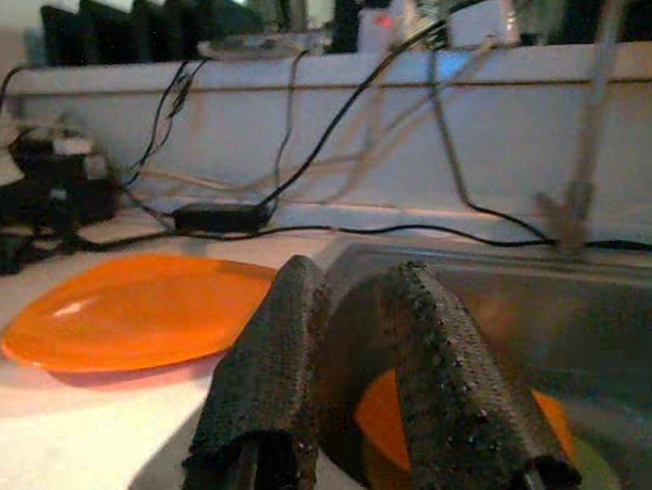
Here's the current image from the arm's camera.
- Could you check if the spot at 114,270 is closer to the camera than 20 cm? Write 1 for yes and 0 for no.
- 0
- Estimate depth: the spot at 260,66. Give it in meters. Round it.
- 0.56 m
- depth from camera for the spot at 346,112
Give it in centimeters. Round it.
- 55 cm
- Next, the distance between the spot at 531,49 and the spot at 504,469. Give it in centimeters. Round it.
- 52 cm
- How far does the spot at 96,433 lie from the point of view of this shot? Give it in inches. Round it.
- 9 in
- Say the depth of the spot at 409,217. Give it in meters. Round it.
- 0.58 m
